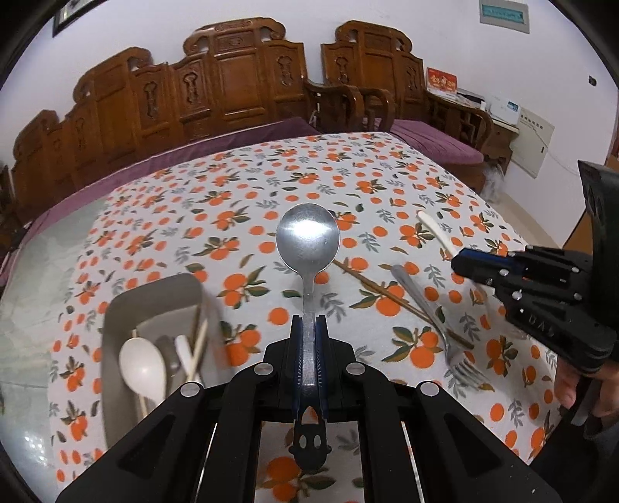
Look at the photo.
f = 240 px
<question>The tablecloth at x=271, y=174 is it farther from camera than the white spoon at x=142, y=368? Return a boolean.</question>
<answer>true</answer>
<question>Measured from the camera, is the metal spoon at x=308, y=236 farther than the grey utensil tray at x=123, y=310? Return a boolean.</question>
<answer>false</answer>
<question>Seen from the camera, which is farther off, the brown chopstick at x=387, y=294 or the carved wooden bench at x=217, y=85?</question>
<answer>carved wooden bench</answer>
<question>I want to know how far the carved wooden bench at x=217, y=85 is from the white spoon at x=142, y=368. Answer in cm. Digits only.</question>
<answer>123.8</answer>
